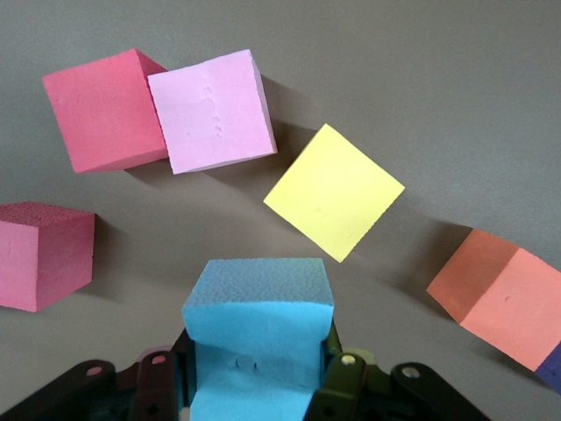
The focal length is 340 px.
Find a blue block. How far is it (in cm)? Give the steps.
Pixel: (258, 315)
Opposite edges: (194, 339), (323, 339)
Span in the image = 323 - 194 = 129 px
Actual span ≈ 5.0 cm
Depth = focal length × actual span / span in the image = 340 × 5.0 / 129 = 13.2 cm
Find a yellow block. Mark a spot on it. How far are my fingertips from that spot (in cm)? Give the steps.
Where the fingertips would meet: at (261, 342), depth ≈ 16.4 cm
Yellow block: at (334, 192), depth ≈ 20.4 cm
Ahead = object depth - fingertip depth = 20.4 - 16.4 = 4.0 cm
Right of the fingertips ≈ 4.1 cm
Down from the fingertips ≈ -7.5 cm
Straight-line distance = √(ahead² + right² + down²) = √(4.0² + 4.1² + (-7.5)²) = 9.4 cm
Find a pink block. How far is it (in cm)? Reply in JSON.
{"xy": [46, 239], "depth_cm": 22.6}
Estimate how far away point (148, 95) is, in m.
0.200
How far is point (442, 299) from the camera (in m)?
0.248
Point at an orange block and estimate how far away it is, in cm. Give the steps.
Pixel: (497, 289)
Opposite edges: (480, 336), (532, 254)
Span in the image = √((532 - 480)² + (336 - 254)²) = 97 px
Actual span ≈ 6.1 cm
Depth = focal length × actual span / span in the image = 340 × 6.1 / 97 = 21.4 cm
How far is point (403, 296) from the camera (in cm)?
27.6
